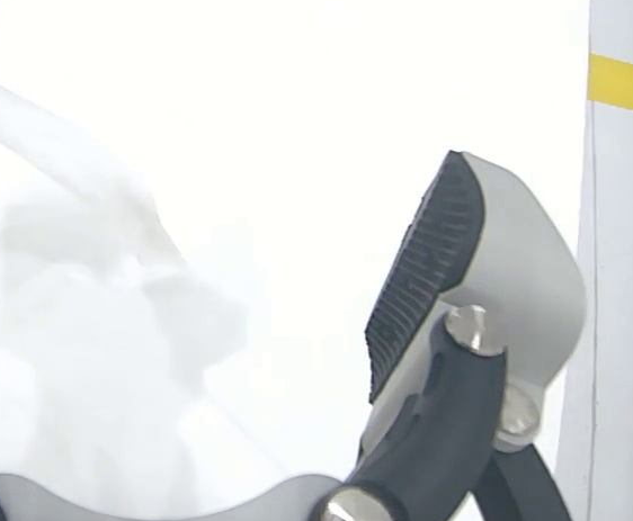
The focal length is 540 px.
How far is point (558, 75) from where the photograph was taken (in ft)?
1.10

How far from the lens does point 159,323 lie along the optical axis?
265 mm

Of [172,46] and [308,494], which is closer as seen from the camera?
[308,494]

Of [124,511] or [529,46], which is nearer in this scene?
[124,511]

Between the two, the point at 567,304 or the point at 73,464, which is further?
the point at 73,464

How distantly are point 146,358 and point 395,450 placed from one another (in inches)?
8.28

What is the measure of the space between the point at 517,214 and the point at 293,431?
0.689 feet

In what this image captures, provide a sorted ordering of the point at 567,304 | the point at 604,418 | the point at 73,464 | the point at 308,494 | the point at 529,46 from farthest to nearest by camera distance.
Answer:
the point at 604,418
the point at 529,46
the point at 73,464
the point at 567,304
the point at 308,494

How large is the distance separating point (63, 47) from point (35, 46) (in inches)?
0.59

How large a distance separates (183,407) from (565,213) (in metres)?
0.23

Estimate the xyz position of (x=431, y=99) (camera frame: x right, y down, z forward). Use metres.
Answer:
(0.063, -0.085, 0.312)

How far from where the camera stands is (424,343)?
0.280ft

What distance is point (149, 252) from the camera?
0.27m

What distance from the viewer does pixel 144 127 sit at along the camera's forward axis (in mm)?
267

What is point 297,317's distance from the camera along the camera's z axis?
28.4cm

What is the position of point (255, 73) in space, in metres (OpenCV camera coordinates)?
(-0.032, -0.095, 0.285)

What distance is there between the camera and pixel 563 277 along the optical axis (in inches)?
3.56

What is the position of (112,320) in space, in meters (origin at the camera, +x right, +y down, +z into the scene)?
(-0.097, 0.032, 0.259)

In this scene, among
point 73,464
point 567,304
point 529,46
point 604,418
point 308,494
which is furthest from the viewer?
point 604,418

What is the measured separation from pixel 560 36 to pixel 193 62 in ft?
0.72

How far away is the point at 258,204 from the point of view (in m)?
0.28

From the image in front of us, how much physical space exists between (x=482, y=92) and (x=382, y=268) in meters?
0.12

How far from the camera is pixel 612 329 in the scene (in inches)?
40.30
